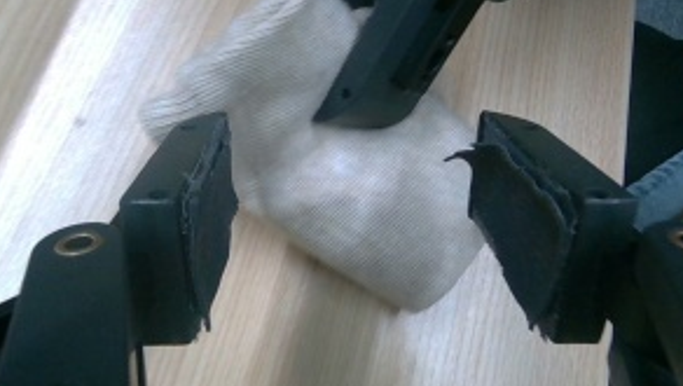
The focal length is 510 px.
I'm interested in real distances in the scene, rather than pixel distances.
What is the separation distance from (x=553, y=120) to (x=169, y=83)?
11.9cm

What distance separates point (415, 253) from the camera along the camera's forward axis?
0.13 metres

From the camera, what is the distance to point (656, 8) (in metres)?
1.03

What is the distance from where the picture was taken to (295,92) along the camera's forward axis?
0.378 feet

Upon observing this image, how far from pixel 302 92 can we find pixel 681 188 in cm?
21.9

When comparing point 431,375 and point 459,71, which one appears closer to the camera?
point 431,375

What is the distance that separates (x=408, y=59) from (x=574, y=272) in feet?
0.20

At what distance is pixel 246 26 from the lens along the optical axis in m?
0.11

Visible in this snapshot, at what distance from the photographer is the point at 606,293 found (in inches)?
2.76

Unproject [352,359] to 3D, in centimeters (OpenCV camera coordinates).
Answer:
(0.3, 4.3, 13.6)

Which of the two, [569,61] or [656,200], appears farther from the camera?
[656,200]

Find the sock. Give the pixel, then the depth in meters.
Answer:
(347,188), 0.121 meters

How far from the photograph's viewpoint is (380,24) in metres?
0.11

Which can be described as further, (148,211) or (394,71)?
(394,71)

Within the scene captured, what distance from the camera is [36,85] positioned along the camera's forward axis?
141 millimetres

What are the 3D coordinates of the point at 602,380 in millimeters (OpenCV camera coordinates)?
(70, 50, 144)

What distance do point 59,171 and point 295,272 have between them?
0.233 feet

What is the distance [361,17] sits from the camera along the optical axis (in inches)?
4.64
